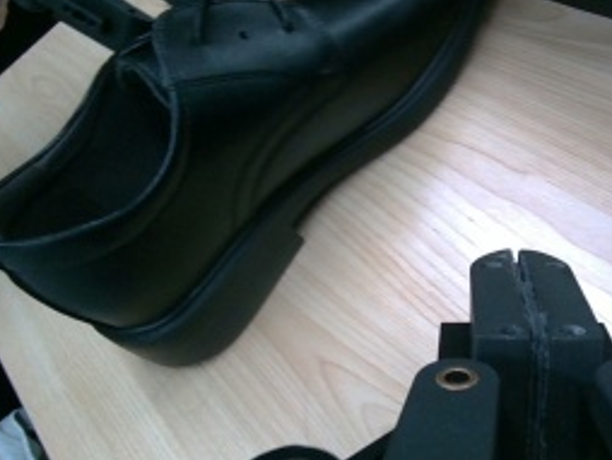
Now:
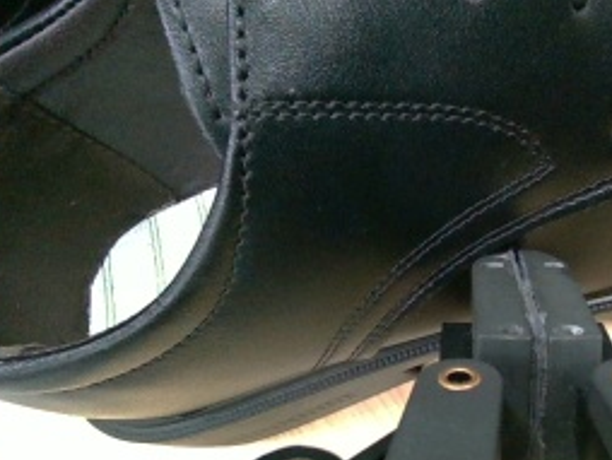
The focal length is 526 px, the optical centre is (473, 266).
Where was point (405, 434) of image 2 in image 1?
on the gripper
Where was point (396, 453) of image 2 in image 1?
on the gripper
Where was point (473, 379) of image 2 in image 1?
on the gripper
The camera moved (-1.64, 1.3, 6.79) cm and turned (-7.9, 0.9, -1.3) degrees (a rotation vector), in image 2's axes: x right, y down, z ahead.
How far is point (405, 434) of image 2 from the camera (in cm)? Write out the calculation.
In image 1: it moves with the camera, so can't triangulate
Estimated depth ≈ 6.1 cm
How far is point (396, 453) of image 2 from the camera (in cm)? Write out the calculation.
In image 1: it moves with the camera, so can't triangulate
Estimated depth ≈ 5.8 cm
